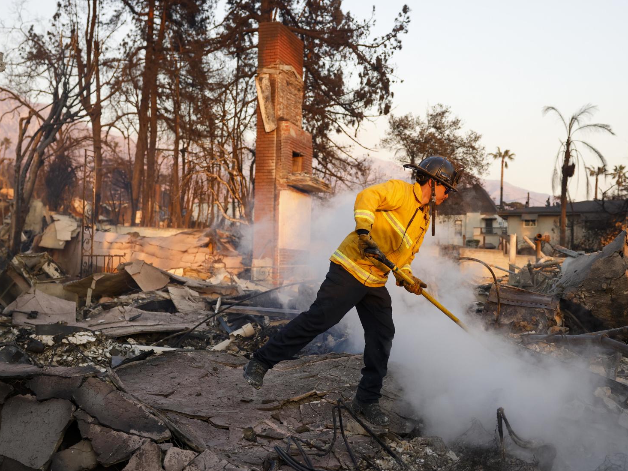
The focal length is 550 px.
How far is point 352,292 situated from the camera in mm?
4197

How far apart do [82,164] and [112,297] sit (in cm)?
2610

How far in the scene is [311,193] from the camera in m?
16.2

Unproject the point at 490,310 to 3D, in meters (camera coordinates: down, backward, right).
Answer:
(1.08, -8.14, 2.55)

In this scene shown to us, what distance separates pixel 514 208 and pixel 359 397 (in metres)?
51.2

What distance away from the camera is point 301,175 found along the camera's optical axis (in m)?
14.7

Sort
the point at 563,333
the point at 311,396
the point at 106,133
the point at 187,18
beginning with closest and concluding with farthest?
the point at 311,396
the point at 563,333
the point at 187,18
the point at 106,133

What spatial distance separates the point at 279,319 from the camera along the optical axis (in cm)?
867

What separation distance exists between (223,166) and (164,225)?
602 cm

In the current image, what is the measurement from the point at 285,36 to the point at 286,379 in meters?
11.5

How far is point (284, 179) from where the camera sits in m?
14.5

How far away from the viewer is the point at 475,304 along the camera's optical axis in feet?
28.6

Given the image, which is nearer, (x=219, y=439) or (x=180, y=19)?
(x=219, y=439)

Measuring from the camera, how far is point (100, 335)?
710 centimetres

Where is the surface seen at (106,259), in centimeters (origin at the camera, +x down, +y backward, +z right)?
(72, -1644, -623)

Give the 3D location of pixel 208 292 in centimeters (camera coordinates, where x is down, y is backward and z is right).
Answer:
(116, -1111, -212)

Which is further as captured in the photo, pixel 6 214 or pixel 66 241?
pixel 6 214

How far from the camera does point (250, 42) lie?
20.4m

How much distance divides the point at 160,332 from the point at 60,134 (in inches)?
785

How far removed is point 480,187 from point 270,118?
27724mm

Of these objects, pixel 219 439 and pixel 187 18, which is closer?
pixel 219 439

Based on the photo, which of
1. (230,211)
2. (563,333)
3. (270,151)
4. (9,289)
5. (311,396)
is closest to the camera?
(311,396)

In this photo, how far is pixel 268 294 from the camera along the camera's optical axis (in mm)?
9743
